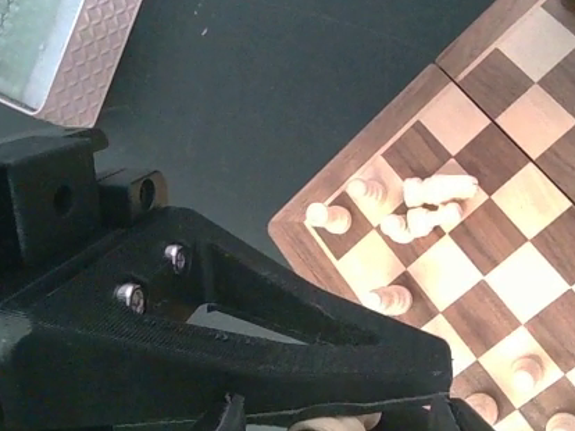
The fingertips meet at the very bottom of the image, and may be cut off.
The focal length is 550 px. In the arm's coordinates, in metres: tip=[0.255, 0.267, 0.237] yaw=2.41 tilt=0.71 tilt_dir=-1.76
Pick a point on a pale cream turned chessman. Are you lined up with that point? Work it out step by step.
Pale cream turned chessman: at (332, 218)
Where the gripper would land if lowered vertically: (344, 424)
Gap right in the image ~ -0.084 m
Gap up in the image ~ 0.072 m
Image right, in the arm's axes = (cos(yaw), sin(yaw)) = (cos(2.41), sin(2.41)) = (-0.744, 0.668)
Image up, in the arm's axes = (-sin(yaw), cos(yaw)) = (-0.668, -0.744)
Move = gap right * image right + gap up * image up = -0.084 * (-0.744, 0.668) + 0.072 * (-0.668, -0.744) = (0.014, -0.110) m
Target = tip + move = (0.255, 0.267) + (0.014, -0.110) = (0.269, 0.157) m
Length of the move = sqrt(0.014**2 + (-0.110)**2) = 0.111 m
Lined up (within 0.02 m)? 0.111 >= 0.02, so no
